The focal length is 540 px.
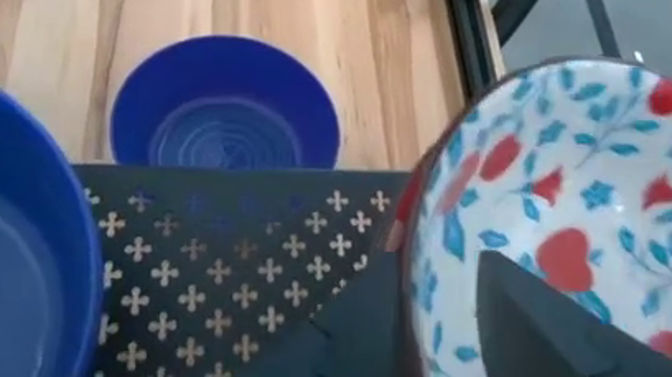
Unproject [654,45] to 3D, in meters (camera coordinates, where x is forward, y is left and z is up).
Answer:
(1.654, -1.051, 0.473)

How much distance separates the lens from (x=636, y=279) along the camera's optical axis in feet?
0.502

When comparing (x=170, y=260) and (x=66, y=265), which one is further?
(x=170, y=260)

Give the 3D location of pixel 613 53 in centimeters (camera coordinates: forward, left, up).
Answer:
(159.6, -87.4, 42.6)

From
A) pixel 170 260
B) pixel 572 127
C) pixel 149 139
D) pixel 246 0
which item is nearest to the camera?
pixel 572 127

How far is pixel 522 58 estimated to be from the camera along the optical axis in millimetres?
1516

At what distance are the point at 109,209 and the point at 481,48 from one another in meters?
0.308

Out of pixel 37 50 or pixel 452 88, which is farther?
pixel 452 88

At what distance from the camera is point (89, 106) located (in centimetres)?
33.1

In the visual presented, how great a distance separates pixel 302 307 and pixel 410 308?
8.4 cm

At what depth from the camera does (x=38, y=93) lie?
327mm

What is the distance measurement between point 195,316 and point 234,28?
25.4cm

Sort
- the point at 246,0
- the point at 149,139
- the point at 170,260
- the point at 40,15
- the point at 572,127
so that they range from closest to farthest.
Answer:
the point at 572,127
the point at 170,260
the point at 149,139
the point at 40,15
the point at 246,0

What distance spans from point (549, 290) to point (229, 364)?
0.111 m

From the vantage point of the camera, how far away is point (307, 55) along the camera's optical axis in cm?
37.7

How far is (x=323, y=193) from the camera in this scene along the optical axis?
0.191 metres

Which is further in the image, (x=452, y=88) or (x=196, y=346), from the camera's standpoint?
(x=452, y=88)

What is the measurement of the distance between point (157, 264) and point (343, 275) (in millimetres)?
59

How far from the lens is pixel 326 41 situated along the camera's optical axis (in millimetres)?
385

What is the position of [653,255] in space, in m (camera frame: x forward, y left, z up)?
(0.152, -0.095, -0.020)

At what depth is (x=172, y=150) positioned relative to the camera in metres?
0.323

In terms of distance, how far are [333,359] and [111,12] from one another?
0.353 meters

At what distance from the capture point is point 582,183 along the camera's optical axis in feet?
0.507
